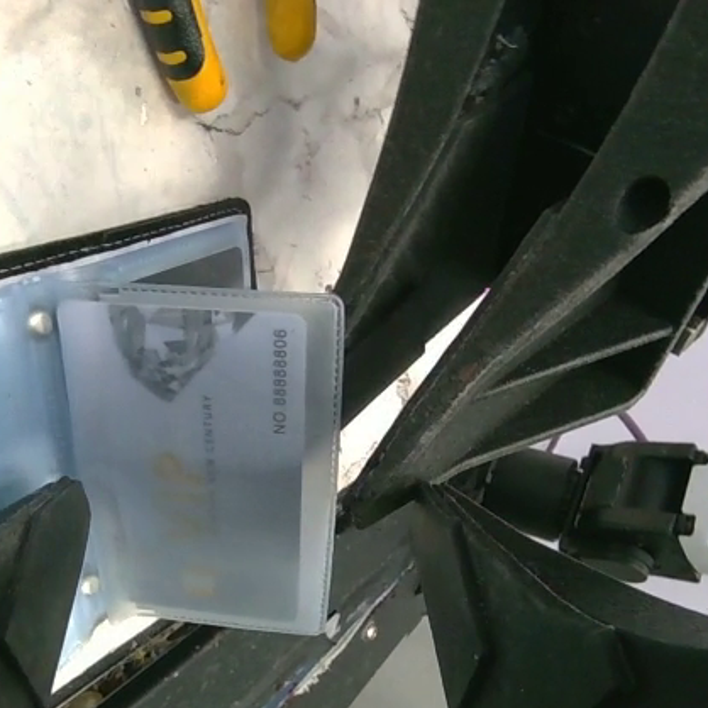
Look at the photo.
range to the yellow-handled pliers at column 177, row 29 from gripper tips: 10.4 centimetres
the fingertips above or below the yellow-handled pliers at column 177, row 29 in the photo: below
